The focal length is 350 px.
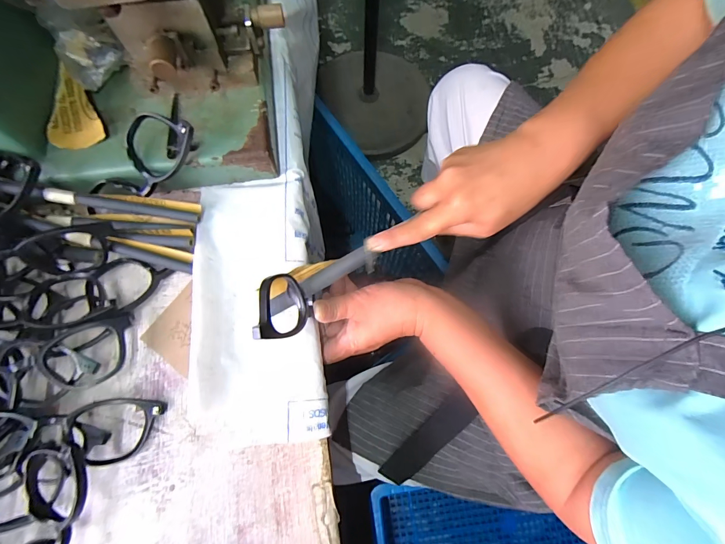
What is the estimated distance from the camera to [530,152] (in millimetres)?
254

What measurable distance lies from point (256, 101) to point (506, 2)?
5.302ft

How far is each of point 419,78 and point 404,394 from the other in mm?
1214

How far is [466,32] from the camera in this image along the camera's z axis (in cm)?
139.9

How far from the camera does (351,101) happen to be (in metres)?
1.206

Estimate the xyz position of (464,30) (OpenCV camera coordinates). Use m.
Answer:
(0.411, -0.975, 1.404)

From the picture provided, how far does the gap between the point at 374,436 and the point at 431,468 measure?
0.233ft

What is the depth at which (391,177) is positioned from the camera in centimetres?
118.6

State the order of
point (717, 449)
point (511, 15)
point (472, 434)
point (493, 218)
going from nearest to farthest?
point (717, 449) → point (493, 218) → point (472, 434) → point (511, 15)

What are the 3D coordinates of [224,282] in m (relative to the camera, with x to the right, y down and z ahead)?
(-0.122, 0.009, 0.307)

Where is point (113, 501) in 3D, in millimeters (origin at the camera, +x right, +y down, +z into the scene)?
(-192, 178, 269)

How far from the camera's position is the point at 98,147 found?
0.306 metres

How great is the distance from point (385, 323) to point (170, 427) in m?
0.195

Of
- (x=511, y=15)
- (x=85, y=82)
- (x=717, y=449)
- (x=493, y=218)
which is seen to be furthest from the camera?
(x=511, y=15)

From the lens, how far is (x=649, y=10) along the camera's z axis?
0.894 ft

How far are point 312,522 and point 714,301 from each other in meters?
0.283

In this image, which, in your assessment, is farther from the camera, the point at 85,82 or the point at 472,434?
the point at 472,434

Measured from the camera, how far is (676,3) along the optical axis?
259mm

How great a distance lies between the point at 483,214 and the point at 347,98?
1.105 m

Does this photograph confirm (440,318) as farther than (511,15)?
No

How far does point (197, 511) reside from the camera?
267mm

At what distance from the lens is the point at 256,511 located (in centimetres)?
26.7

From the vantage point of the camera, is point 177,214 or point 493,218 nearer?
point 493,218
